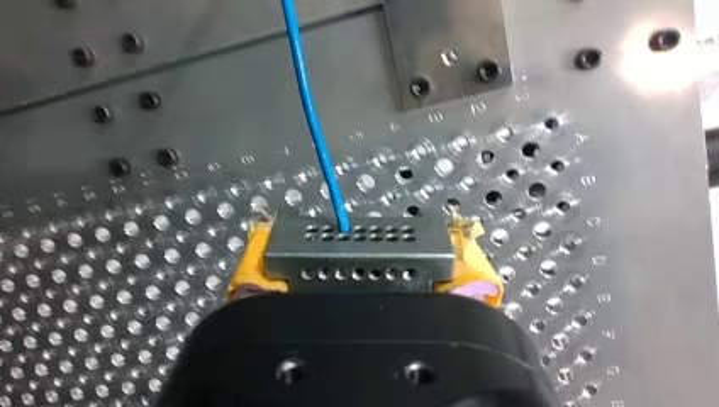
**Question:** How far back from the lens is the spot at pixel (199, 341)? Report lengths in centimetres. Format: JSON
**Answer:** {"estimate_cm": 8.0}

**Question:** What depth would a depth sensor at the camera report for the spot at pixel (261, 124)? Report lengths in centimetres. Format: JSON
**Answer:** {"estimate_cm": 26.3}

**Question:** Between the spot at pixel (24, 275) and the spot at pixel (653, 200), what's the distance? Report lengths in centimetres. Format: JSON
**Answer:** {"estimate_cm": 35.7}

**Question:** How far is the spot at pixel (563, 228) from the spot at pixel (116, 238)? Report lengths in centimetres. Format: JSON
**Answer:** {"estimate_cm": 24.6}

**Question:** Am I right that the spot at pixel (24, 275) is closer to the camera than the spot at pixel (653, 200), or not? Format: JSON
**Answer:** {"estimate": false}

